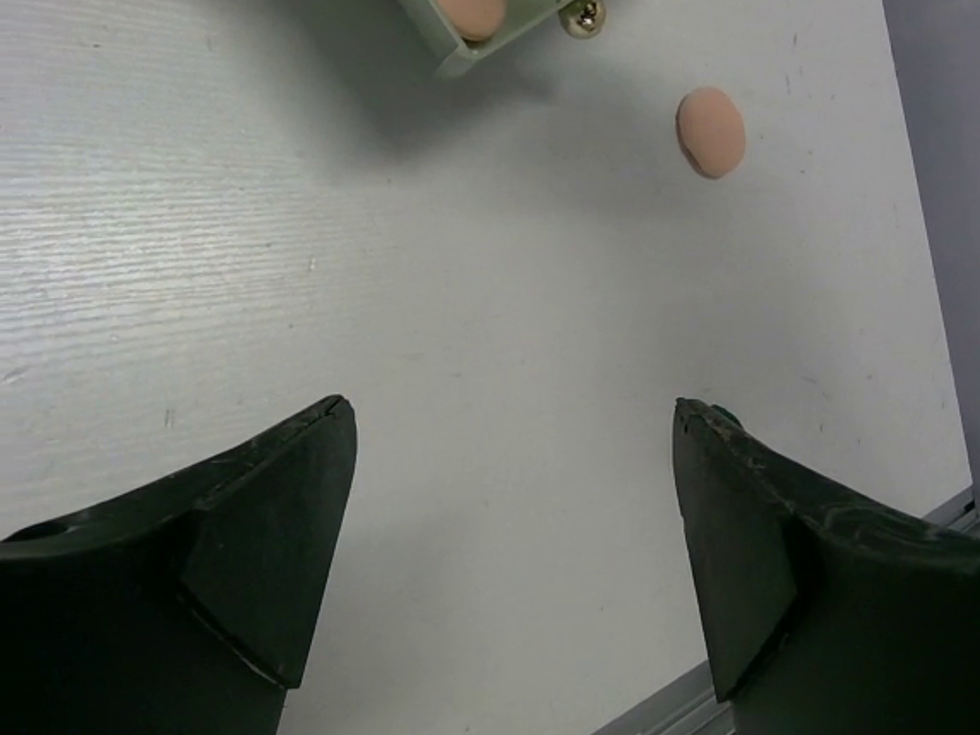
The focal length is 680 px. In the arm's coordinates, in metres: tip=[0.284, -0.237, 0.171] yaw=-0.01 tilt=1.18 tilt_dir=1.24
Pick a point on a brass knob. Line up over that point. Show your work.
Brass knob: pixel (579, 17)
Spot straight below the gripper: (286, 435)
Offset right in the image ≈ 0.100 m
Offset up in the image ≈ 0.196 m
Image right, in the arm's axes = (cos(yaw), sin(yaw)) = (cos(-0.01), sin(-0.01)) = (1.000, -0.010)
Image up, in the arm's axes = (-sin(yaw), cos(yaw)) = (0.010, 1.000)
Move = offset right · image right + offset up · image up = 0.100 · (1.000, -0.010) + 0.196 · (0.010, 1.000) = (0.102, 0.195) m
New position = tip + move = (0.284, -0.237) + (0.102, 0.195) = (0.386, -0.042) m
Distance to move = √(0.102² + 0.195²) = 0.220 m
Lined up before the move (within 0.02 m)? 0.220 ≥ 0.02, so no
